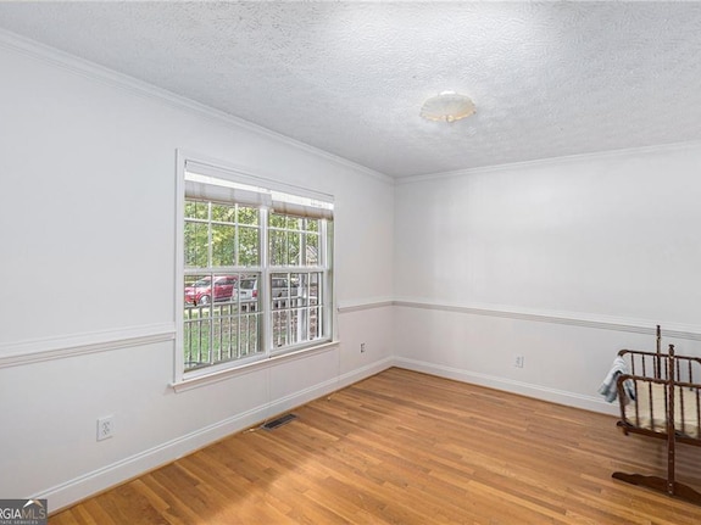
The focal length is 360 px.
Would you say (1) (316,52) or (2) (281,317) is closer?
(1) (316,52)

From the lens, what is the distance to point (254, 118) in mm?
2879

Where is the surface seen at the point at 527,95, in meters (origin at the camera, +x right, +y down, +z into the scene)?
(1.16, -1.10, 2.32)

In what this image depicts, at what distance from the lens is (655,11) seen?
1506mm

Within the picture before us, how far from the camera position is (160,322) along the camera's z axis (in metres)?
2.47

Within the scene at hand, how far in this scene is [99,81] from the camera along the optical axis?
2.19m

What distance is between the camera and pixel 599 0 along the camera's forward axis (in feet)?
4.79

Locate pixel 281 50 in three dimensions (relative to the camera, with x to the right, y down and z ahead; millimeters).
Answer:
(-365, -1121, 1905)

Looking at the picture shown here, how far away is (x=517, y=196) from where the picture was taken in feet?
12.8

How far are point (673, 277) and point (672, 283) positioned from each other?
0.06 meters

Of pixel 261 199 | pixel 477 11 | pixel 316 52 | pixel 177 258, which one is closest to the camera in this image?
pixel 477 11

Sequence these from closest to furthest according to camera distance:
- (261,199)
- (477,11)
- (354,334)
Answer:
(477,11) < (261,199) < (354,334)

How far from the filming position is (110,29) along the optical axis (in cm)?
180

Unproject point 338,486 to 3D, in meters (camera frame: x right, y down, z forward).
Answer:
(-0.07, 1.41, 2.25)

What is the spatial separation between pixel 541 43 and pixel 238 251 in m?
2.48

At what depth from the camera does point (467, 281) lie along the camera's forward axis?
14.0ft

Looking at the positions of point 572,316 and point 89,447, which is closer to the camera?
point 89,447

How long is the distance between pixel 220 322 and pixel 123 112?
5.26 feet

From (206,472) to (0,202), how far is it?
1.96 metres

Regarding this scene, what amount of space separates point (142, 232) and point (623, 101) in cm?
331

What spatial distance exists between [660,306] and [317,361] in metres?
3.24

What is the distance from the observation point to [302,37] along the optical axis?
178 centimetres

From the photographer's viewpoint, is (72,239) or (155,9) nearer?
(155,9)
